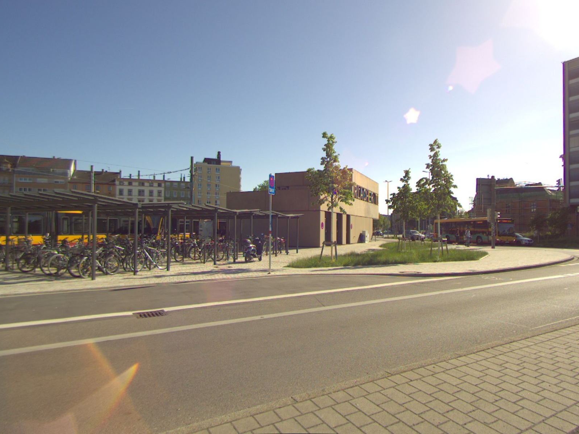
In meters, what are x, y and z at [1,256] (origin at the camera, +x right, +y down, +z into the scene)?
(-10.56, 1.39, 13.43)

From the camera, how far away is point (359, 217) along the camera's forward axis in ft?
130

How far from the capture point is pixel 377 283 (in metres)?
9.52

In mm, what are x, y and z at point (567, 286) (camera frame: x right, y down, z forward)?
(6810, 1632, 8472)

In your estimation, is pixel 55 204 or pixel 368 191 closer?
pixel 55 204

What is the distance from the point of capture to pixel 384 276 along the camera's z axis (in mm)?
10857

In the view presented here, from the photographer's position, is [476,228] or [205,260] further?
[476,228]

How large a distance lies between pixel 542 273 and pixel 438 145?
30.8 ft

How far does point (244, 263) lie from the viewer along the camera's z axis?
52.0ft

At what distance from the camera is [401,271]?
11385 mm

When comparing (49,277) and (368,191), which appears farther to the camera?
(368,191)

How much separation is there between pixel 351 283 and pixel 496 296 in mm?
3441

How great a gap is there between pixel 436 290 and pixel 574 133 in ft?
299

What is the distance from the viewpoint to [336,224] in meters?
33.6

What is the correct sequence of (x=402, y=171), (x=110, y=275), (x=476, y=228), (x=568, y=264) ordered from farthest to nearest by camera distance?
(x=476, y=228)
(x=402, y=171)
(x=568, y=264)
(x=110, y=275)

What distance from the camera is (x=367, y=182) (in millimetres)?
43203

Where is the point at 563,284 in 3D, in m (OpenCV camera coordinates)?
(7.04, 1.67, 8.89)

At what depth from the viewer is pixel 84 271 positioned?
11.2 meters

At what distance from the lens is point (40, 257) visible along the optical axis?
41.9ft

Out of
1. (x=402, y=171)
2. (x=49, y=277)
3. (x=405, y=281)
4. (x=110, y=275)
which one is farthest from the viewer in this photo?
(x=402, y=171)

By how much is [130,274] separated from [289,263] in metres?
6.72

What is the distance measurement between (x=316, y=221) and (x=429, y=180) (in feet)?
36.7

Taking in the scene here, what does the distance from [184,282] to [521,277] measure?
9.72 metres
